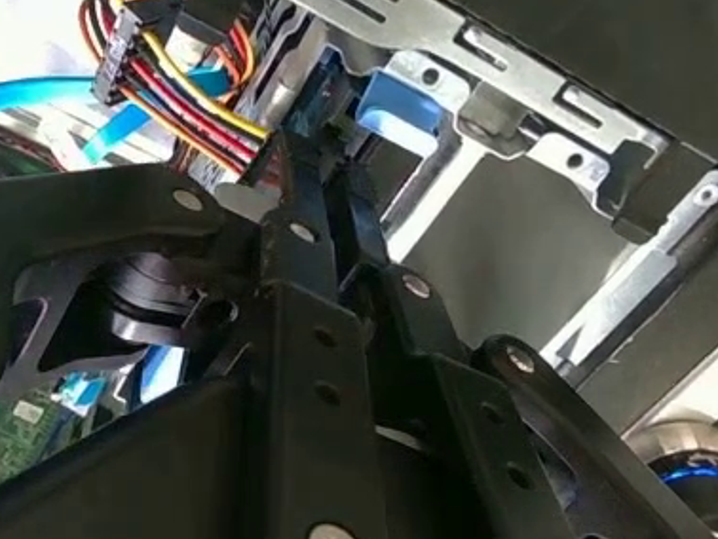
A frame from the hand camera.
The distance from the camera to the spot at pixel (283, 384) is 8.1 cm.
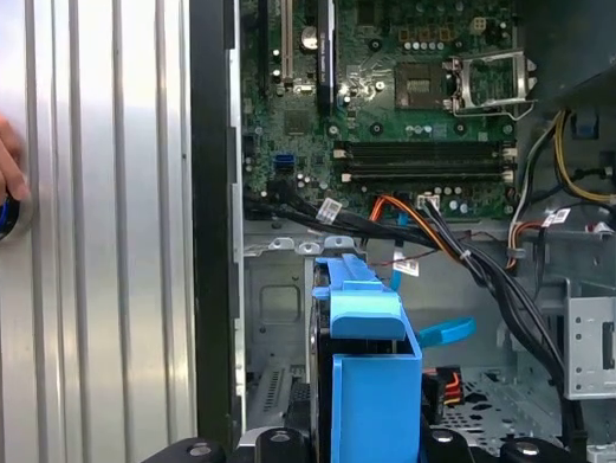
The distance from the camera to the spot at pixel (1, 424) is 44.2 cm.
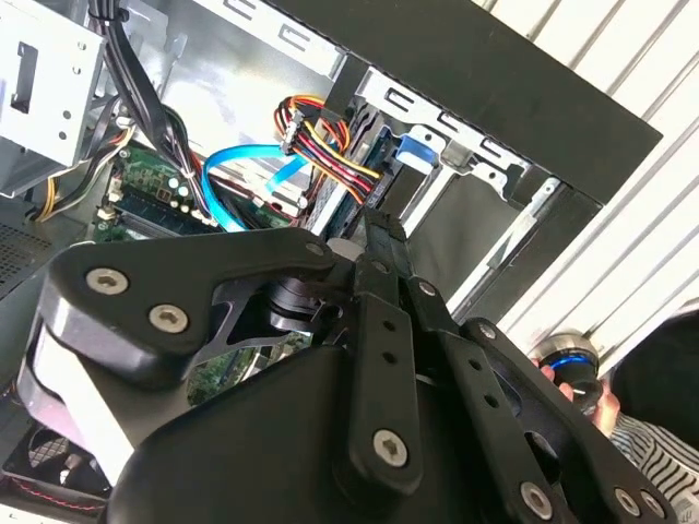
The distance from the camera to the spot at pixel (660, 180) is 37.0 cm.
